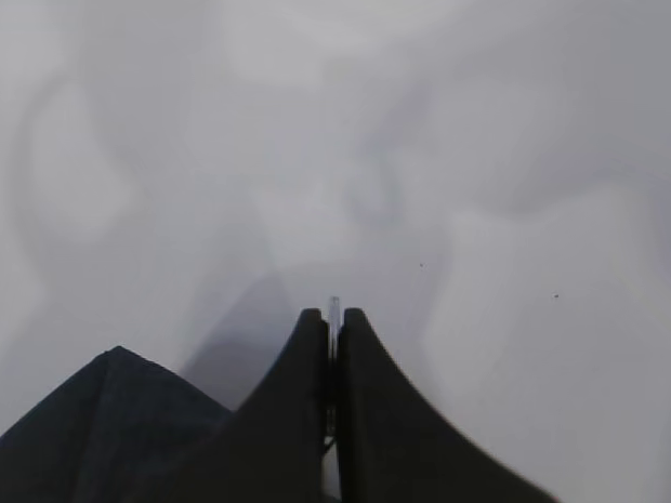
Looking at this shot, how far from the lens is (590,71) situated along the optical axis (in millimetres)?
220

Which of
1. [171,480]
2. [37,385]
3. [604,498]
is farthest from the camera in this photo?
[37,385]

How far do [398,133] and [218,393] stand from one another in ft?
0.465

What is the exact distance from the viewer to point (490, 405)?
0.206 metres

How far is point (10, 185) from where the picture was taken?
29.5 cm

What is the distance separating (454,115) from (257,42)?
0.109m

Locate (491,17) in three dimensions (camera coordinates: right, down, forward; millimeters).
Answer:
(70, -105, 237)

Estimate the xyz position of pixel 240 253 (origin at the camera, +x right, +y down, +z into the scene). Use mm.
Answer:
(-44, 1, 248)

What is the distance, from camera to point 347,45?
0.831 ft

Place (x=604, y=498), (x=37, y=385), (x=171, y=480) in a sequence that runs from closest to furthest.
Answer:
1. (x=171, y=480)
2. (x=604, y=498)
3. (x=37, y=385)

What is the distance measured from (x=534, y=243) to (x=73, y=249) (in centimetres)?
22.3

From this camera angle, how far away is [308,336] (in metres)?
0.103

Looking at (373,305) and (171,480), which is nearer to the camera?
(171,480)

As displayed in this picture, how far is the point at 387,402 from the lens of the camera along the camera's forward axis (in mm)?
81

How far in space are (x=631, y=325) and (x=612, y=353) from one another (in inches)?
0.49

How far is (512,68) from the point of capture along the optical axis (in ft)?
0.751

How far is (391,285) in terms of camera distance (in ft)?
0.732

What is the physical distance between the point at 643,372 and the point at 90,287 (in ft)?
0.807

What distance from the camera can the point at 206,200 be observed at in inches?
10.18

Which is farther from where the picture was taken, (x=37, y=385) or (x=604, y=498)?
(x=37, y=385)

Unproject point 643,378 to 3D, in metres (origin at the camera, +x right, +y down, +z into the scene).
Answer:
(0.110, 0.045, 0.193)

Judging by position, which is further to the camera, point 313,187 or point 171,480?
point 313,187
